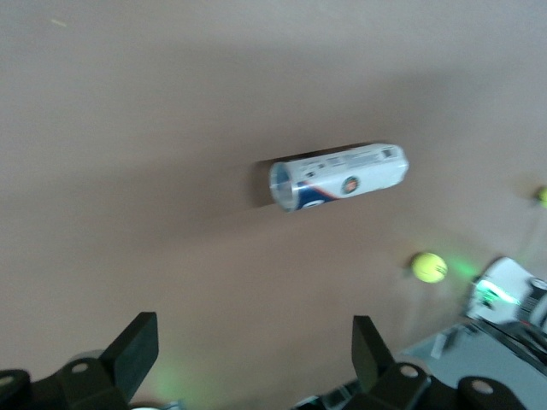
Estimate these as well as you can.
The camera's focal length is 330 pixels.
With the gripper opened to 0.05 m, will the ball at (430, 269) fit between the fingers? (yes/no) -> no
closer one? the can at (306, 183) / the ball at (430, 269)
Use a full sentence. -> In the comparison between the can at (306, 183) and the ball at (430, 269), the closer to the camera is the can.
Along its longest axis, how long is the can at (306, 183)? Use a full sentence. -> A ruler laid along the can at (306, 183) would read about 0.224 m.
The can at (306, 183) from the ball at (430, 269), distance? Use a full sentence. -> Measured point to point, the can at (306, 183) and the ball at (430, 269) are 0.459 m apart.
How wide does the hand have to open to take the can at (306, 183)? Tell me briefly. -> The breadth of the can at (306, 183) is about 0.069 m.
